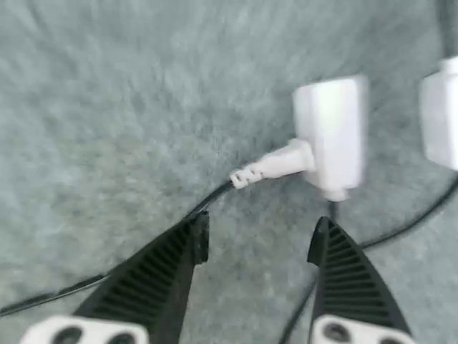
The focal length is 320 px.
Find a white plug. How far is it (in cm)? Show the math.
Location: (275, 165)
Edges: (231, 172), (312, 153)
Span in the image = √((312 - 231)² + (172 - 153)²) = 83 px
True span ≈ 4.1 cm
Depth = focal length · true span / span in the image = 320 · 4.1 / 83 = 15.8 cm
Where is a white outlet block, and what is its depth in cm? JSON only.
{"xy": [333, 132], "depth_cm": 14.3}
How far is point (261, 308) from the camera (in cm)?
18.9
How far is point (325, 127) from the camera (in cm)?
14.2
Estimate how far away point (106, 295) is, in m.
0.081
